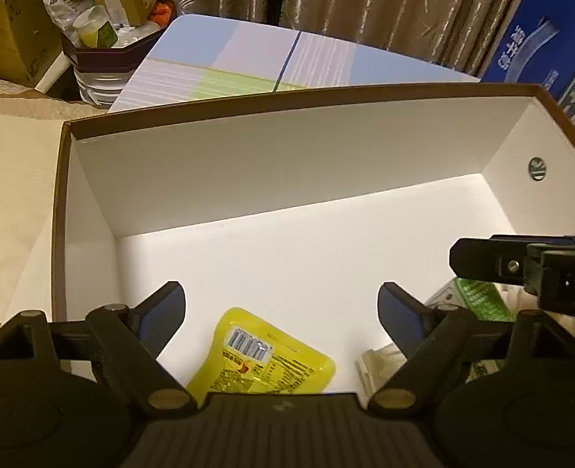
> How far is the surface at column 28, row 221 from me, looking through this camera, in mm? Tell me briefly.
The z-distance from the camera to the surface at column 28, row 221 is 563 millimetres.
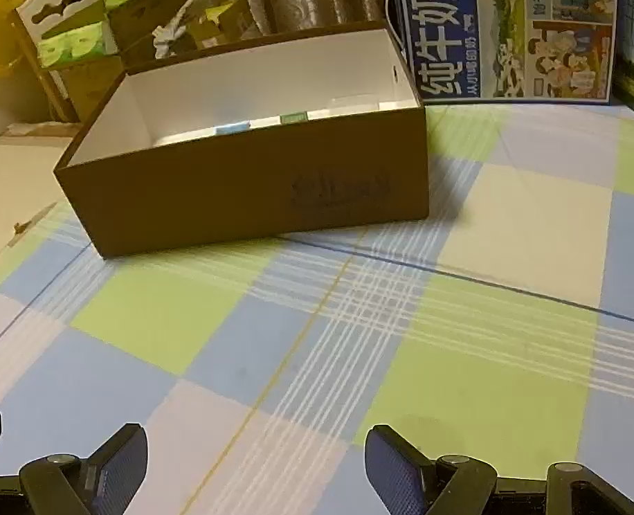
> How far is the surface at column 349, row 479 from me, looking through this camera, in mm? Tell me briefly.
The z-distance from the camera to the surface at column 349, row 479 is 313 millimetres.
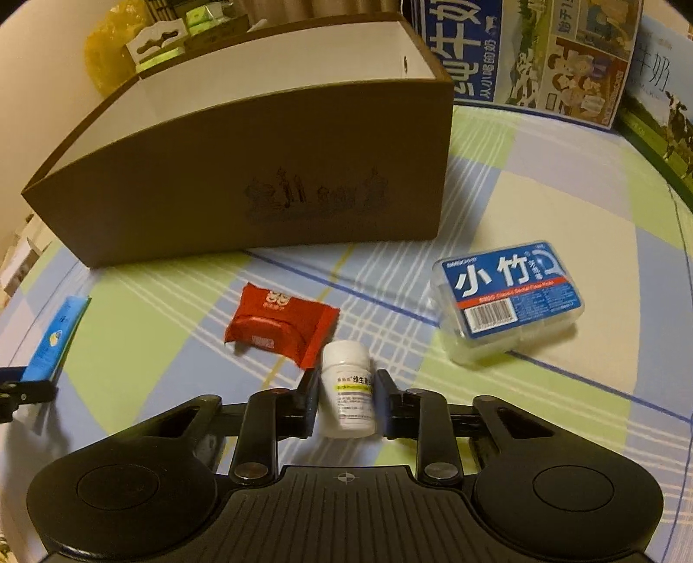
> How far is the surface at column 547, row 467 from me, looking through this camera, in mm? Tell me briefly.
The z-distance from the camera to the surface at column 547, row 467 is 52 millimetres.
